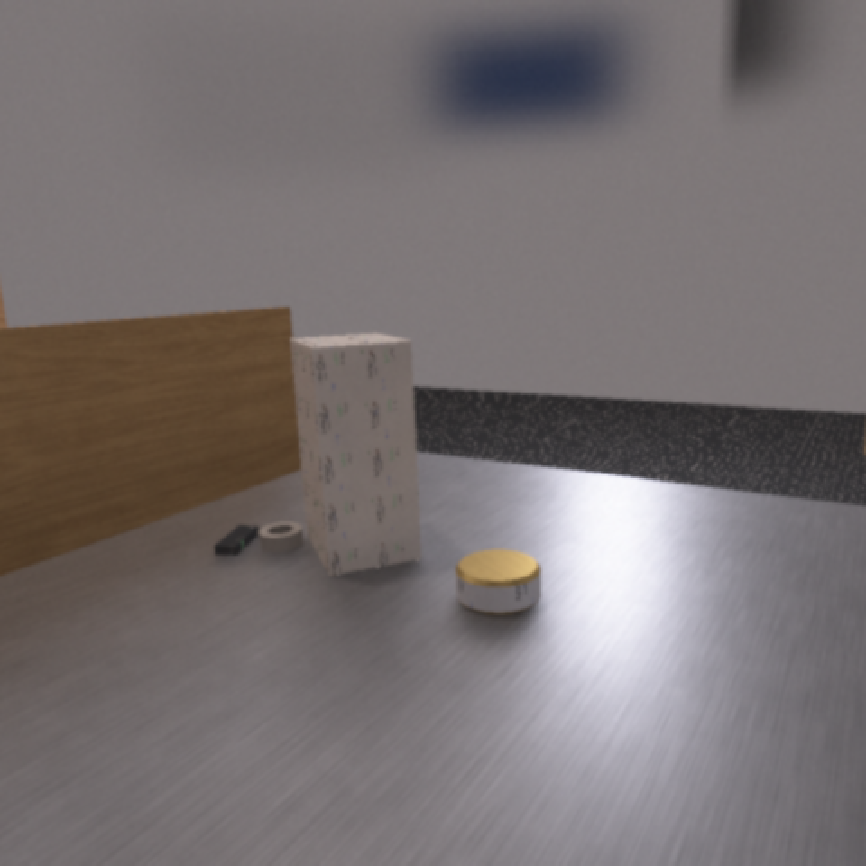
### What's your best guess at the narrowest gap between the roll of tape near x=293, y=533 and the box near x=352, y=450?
around 0.008 m

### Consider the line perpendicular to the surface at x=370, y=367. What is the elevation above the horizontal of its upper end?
around 0°

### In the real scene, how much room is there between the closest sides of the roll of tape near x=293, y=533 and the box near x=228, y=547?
around 0.015 m

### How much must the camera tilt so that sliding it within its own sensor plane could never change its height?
around 77°

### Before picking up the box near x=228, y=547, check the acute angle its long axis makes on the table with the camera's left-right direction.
around 81°

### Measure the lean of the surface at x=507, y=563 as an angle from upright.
around 90°

